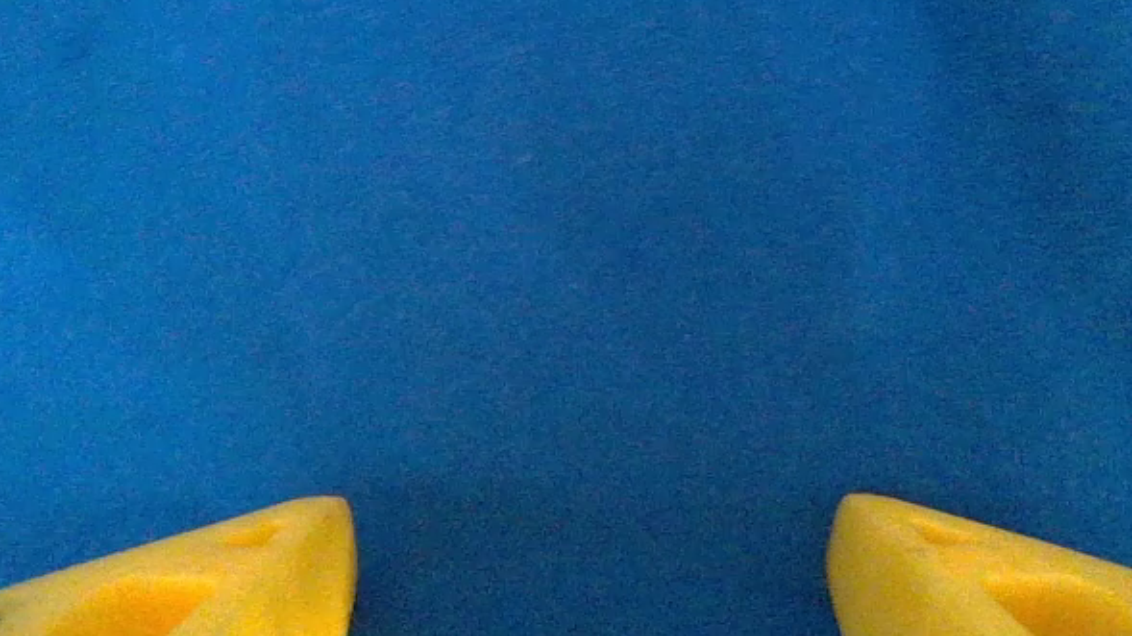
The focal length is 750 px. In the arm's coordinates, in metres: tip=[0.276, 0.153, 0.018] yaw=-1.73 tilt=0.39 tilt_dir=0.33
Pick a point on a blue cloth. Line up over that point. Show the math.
Blue cloth: at (604, 183)
Spot straight below the gripper: (599, 520)
Gap right in the picture ~ 0.000 m
Gap up in the picture ~ 0.043 m
Picture right, in the arm's axes = (cos(yaw), sin(yaw)) = (cos(-1.73), sin(-1.73)) = (-0.159, -0.987)
Picture up, in the arm's axes = (-sin(yaw), cos(yaw)) = (0.987, -0.159)
Move = gap right * picture right + gap up * picture up = 0.000 * (-0.159, -0.987) + 0.043 * (0.987, -0.159) = (0.042, -0.007) m
Target = tip + move = (0.276, 0.153) + (0.042, -0.007) = (0.318, 0.146) m
Distance to move = sqrt(0.042**2 + (-0.007)**2) = 0.043 m
Lined up before moving (within 0.02 m)? 0.043 >= 0.02, so no
